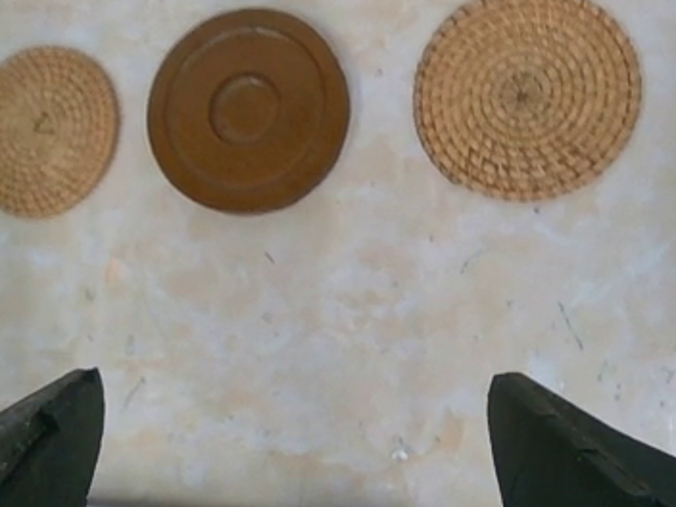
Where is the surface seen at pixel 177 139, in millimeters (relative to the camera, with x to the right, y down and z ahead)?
(-85, -60, 400)

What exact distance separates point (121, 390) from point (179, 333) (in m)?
0.045

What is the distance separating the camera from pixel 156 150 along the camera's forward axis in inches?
15.78

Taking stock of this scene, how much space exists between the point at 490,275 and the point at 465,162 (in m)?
0.056

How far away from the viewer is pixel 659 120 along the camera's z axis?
359 millimetres

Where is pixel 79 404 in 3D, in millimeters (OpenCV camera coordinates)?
(-47, 27, 133)

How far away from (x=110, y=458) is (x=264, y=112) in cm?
20.1

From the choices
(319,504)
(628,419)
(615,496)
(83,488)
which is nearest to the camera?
(615,496)

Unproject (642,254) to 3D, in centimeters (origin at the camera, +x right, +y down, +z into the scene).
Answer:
(14.1, 0.1, 35.4)

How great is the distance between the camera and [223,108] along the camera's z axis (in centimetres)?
39.9

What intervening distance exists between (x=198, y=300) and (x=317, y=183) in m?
0.088

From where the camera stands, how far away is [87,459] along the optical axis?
14.0 centimetres

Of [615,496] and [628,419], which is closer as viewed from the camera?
[615,496]

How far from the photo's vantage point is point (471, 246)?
0.371 meters

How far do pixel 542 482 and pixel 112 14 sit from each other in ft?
1.279

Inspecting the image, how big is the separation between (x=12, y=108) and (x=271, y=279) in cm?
18.5

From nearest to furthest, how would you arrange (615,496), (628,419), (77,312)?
(615,496), (628,419), (77,312)

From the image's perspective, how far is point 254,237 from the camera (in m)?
0.394

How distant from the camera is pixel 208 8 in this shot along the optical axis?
0.416m

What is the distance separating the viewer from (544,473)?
0.115 m

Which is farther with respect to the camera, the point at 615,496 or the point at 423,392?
the point at 423,392

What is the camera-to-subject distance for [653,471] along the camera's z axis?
3.68 inches
